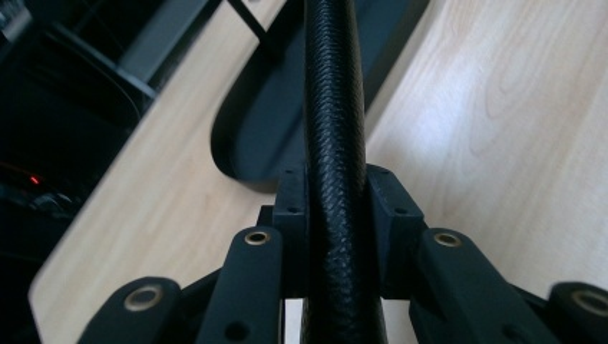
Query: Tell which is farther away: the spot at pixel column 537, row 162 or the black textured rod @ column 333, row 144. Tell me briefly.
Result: The spot at pixel column 537, row 162, I'd say.
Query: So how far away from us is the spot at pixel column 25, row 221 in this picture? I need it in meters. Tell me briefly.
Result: It's about 1.230 m away.
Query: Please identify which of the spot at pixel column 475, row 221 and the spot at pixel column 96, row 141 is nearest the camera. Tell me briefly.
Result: Closer: the spot at pixel column 475, row 221
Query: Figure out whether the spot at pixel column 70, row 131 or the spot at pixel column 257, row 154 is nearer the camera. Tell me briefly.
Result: It looks like the spot at pixel column 257, row 154 is nearer.
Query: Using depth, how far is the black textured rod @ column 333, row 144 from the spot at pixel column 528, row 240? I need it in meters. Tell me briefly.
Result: They're about 0.148 m apart.
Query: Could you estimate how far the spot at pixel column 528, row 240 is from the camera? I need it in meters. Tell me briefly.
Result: Approximately 0.173 m.
